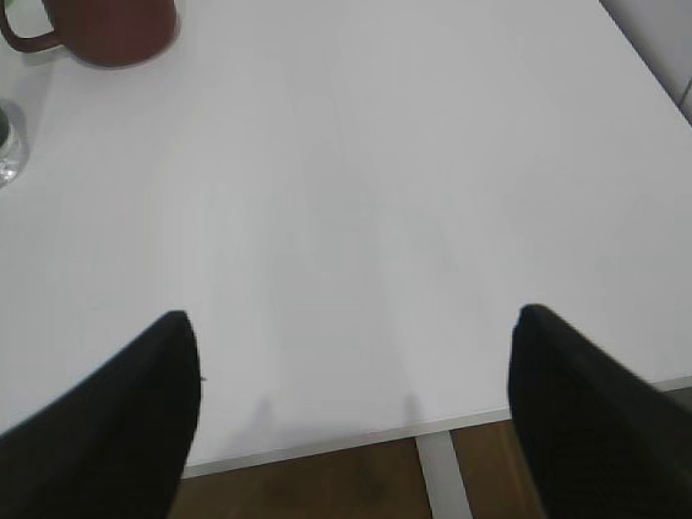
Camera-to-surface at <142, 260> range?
31.7 cm

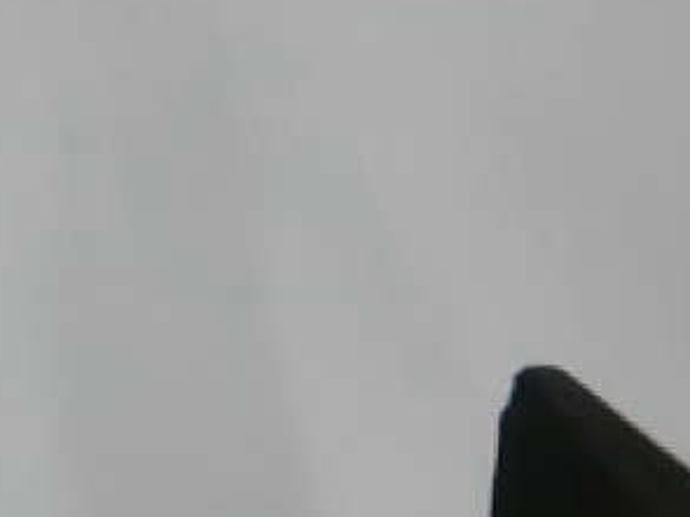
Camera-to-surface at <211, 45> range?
35.4 cm

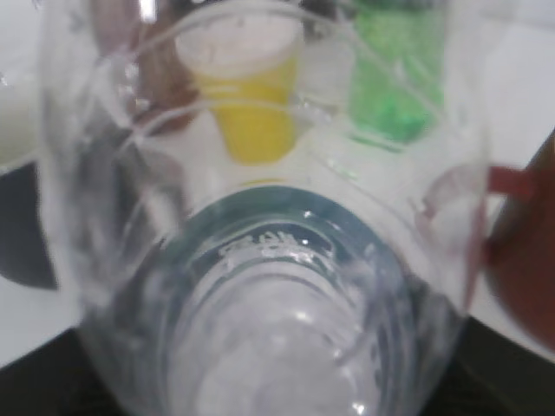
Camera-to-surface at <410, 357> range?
7.9 cm

